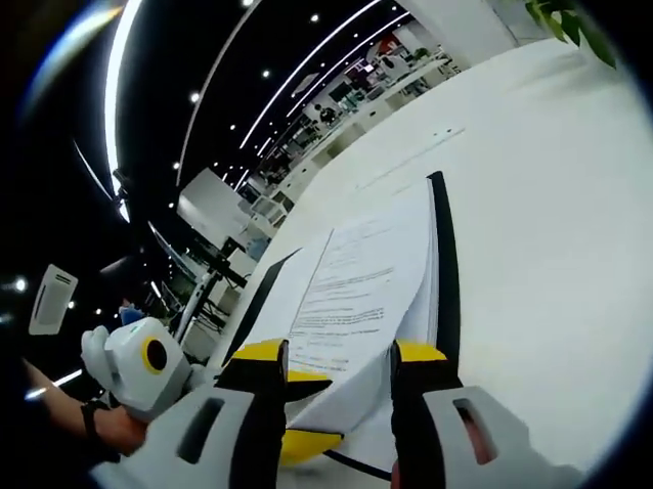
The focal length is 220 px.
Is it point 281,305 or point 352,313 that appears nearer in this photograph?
point 352,313

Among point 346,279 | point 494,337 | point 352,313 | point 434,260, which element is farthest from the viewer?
point 346,279

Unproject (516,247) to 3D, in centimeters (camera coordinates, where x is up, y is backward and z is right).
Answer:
(-0.1, -11.1, 13.6)

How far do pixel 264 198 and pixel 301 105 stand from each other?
354.8 centimetres

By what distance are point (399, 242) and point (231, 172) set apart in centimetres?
602.0

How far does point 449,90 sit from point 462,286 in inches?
26.31

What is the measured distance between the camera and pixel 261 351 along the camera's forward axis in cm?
8.3

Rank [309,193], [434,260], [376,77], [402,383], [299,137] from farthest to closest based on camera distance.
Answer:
1. [299,137]
2. [376,77]
3. [309,193]
4. [434,260]
5. [402,383]

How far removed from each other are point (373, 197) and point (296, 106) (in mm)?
6016

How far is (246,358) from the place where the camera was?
76 mm

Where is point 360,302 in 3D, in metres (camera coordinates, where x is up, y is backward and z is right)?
(-0.055, -0.200, 0.033)

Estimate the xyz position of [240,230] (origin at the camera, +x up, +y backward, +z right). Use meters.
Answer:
(0.296, -4.305, -1.823)

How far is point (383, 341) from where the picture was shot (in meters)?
0.146

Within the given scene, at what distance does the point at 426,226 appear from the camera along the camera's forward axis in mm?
196

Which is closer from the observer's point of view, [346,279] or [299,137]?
[346,279]

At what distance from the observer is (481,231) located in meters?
0.147

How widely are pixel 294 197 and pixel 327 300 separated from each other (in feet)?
9.407

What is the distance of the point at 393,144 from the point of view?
1.570 ft

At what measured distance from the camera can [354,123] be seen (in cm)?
209.0

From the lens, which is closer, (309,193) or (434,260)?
(434,260)

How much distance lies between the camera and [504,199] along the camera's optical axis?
0.462 ft

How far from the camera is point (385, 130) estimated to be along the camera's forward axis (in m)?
0.658

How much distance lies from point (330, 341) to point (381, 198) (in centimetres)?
23.1
